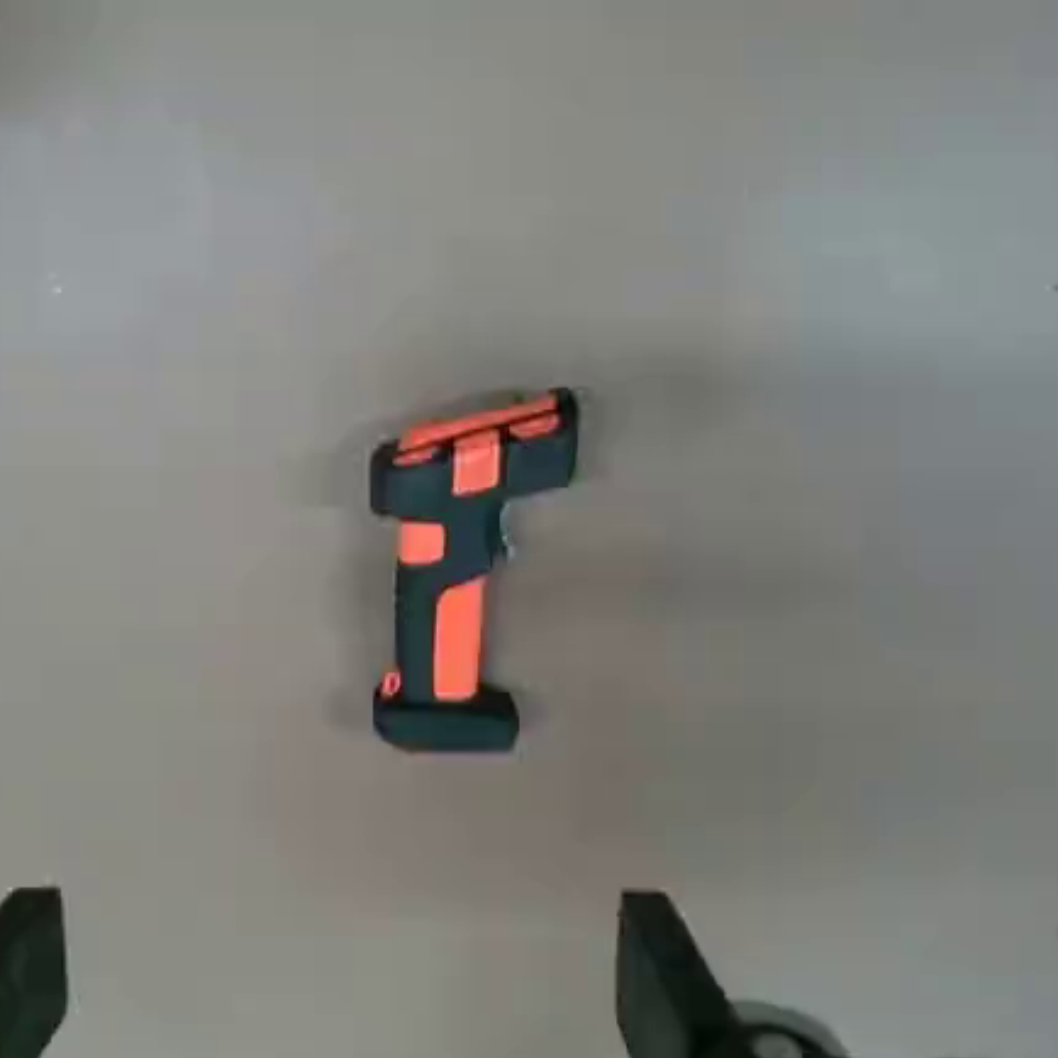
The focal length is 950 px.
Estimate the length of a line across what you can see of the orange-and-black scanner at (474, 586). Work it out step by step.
Real size ≈ 17.9 cm
Edge pixels: (474, 415), (474, 749)
Apparent size = 749 - 415 = 334 px
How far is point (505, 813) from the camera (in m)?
0.56
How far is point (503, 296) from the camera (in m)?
0.48
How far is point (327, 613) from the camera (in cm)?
52.6
